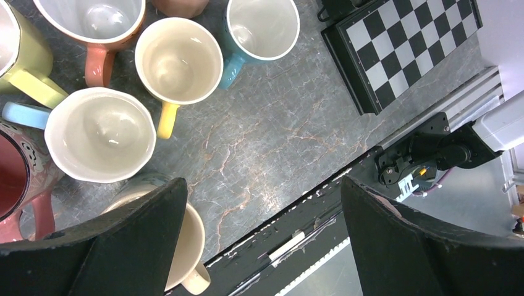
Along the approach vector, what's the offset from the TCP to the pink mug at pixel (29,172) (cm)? 3.6 cm
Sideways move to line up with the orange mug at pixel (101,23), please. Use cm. Left by 18.7 cm
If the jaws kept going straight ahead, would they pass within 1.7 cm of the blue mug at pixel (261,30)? No
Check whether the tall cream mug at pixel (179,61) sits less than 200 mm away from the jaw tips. No
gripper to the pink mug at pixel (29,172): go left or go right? Left
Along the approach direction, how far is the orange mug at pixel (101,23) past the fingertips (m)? 0.227 m
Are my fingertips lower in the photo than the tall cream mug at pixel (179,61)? Yes
